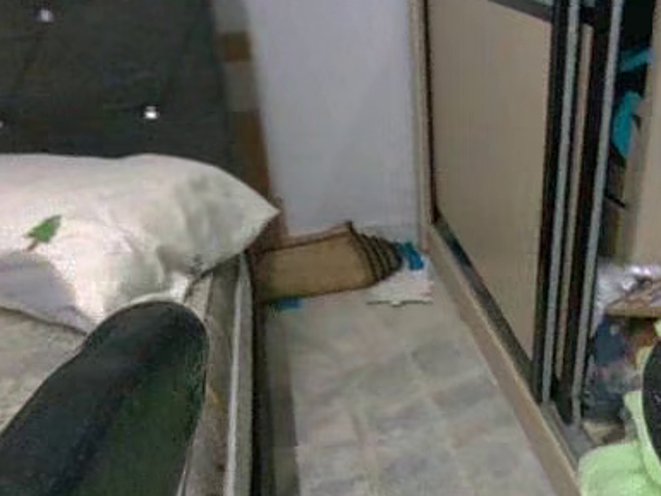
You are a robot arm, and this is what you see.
**At which pixel can you see the floor, and how far away, in inches? Not visible? Then just say "missing".**
column 395, row 481, 46 inches

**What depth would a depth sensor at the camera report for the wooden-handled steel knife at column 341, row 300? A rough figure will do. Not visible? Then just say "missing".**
missing

**Depth estimate for point column 642, row 314, please. A rough figure will do.**
About 36 inches.

**Give me the depth of the open wardrobe at column 584, row 155. A rough figure will do. Not visible? Then just say "missing".**
I'd estimate 38 inches.

